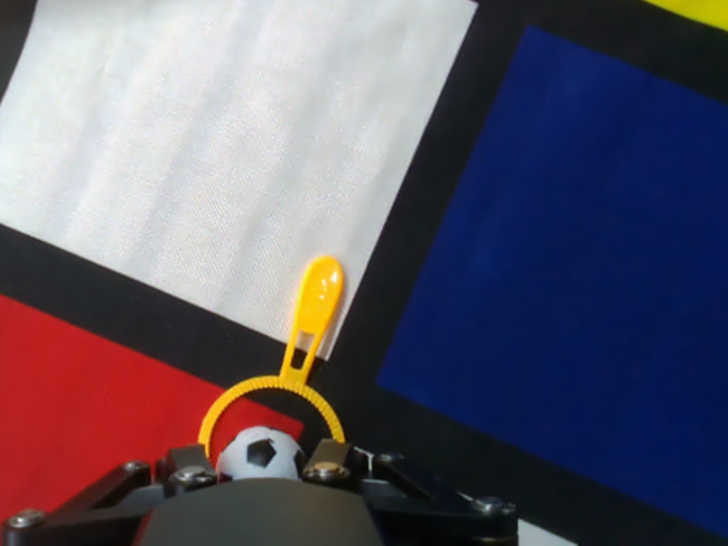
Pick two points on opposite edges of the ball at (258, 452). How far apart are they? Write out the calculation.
Actual size ≈ 3.0 cm
Opposite edges: (221, 452), (302, 452)
Size in pixels = 302 - 221 = 81 px
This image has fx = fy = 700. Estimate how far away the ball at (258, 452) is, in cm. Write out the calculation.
Distance from the camera = focal length * actual size / size in pixels = 700 * 3.0 / 81 = 25.9 cm
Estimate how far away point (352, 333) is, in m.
0.286
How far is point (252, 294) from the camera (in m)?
0.288
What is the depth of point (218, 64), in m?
0.292
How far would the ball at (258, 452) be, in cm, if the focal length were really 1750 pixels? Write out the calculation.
Distance from the camera = focal length * actual size / size in pixels = 1750 * 3.0 / 81 = 64.8 cm
